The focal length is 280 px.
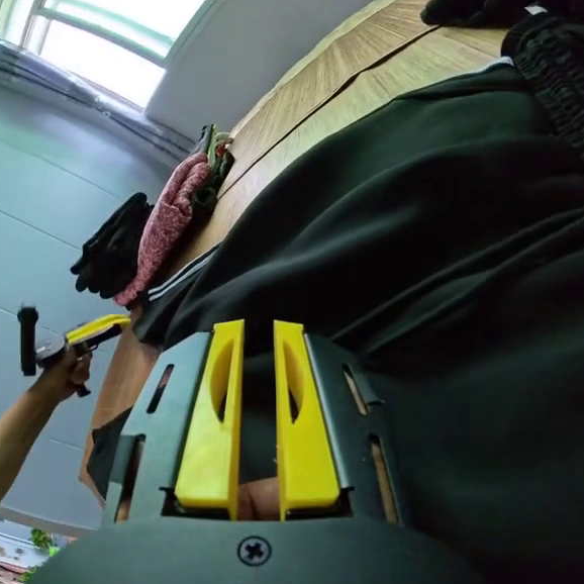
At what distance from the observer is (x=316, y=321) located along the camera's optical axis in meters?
0.26

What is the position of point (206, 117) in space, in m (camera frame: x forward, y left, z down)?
(2.476, 0.786, -1.753)

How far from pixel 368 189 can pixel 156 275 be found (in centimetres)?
109.0

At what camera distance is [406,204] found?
0.22 metres

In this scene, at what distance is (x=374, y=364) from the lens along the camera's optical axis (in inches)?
7.48

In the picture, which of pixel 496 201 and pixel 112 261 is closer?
pixel 496 201

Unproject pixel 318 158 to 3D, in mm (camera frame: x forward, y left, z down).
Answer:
(368, -38, -182)

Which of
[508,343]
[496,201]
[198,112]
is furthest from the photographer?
[198,112]

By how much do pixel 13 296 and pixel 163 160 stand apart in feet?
6.85

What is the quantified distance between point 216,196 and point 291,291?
32.24 inches

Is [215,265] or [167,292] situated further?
[167,292]

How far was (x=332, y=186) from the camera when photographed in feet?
1.15

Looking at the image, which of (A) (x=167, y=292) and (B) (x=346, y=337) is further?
(A) (x=167, y=292)

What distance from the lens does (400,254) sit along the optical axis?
21.3 centimetres

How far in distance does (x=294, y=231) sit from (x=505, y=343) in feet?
0.96

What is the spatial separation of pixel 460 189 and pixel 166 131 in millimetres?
3245

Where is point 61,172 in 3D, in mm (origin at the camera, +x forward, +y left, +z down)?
(2032, 2127, -1252)

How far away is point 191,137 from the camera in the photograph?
2.68 m

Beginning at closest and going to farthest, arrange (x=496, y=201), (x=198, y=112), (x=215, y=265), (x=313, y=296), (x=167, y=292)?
(x=496, y=201) < (x=313, y=296) < (x=215, y=265) < (x=167, y=292) < (x=198, y=112)

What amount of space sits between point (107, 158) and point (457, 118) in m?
3.27

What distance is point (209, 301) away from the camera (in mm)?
390

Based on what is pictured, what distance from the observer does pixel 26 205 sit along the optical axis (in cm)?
171.8

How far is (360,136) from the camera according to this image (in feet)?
1.12
